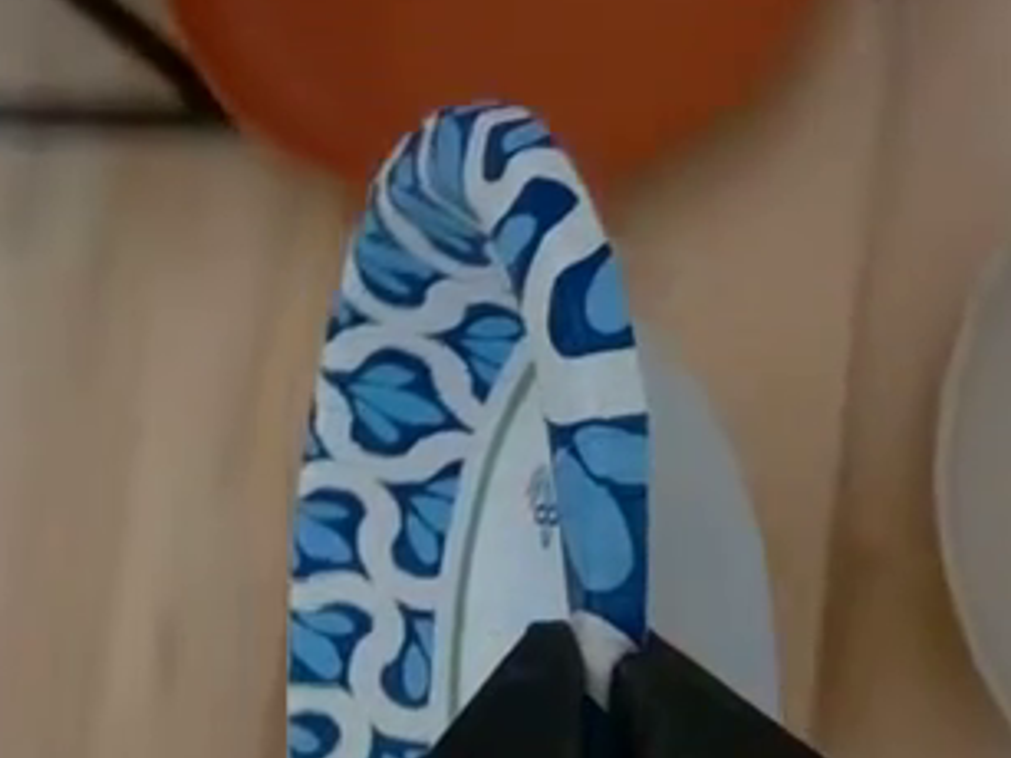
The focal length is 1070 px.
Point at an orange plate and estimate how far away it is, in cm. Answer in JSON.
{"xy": [604, 8], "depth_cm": 29.2}
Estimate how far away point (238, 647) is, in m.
0.32
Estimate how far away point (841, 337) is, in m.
0.28
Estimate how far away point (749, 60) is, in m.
0.27
